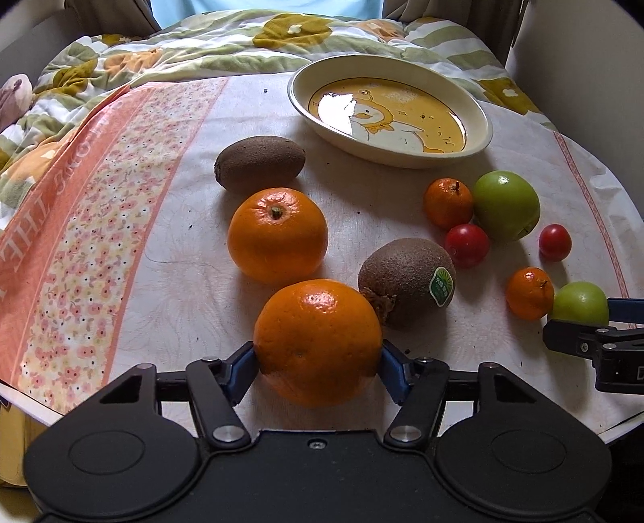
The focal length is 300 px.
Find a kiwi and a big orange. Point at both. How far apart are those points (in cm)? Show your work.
Kiwi: at (407, 278), depth ≈ 14.4 cm
Big orange: at (318, 334), depth ≈ 11.6 cm
Offset across the image ≈ 4.9 cm
Depth offset = 14.4 − 11.6 = 2.8 cm
Distance = √(offset across the image² + depth offset²) = √(4.9² + 2.8²) = 5.6 cm
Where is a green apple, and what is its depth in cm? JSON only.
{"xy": [506, 202], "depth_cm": 17.3}
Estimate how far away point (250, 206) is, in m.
0.16
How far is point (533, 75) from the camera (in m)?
0.77
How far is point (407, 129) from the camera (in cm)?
25.2
